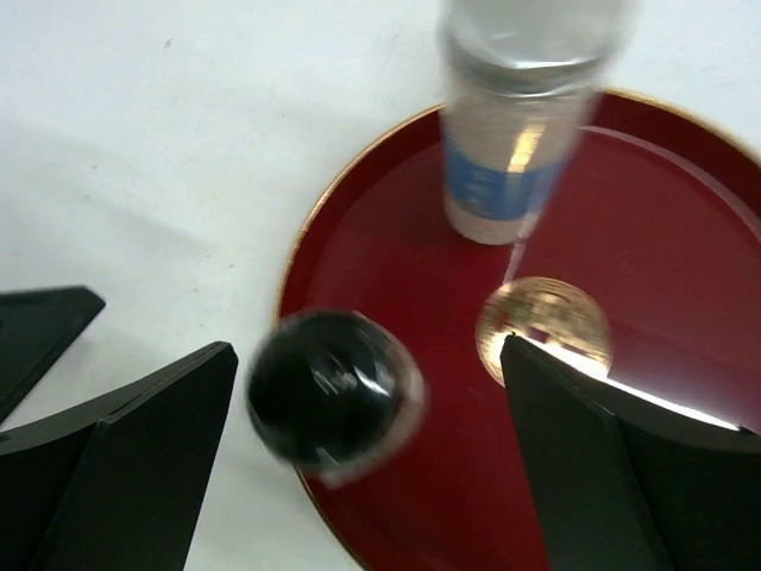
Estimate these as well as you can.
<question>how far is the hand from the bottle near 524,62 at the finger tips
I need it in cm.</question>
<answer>~10.1 cm.</answer>
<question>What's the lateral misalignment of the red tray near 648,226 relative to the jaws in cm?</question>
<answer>Right 16.1 cm.</answer>
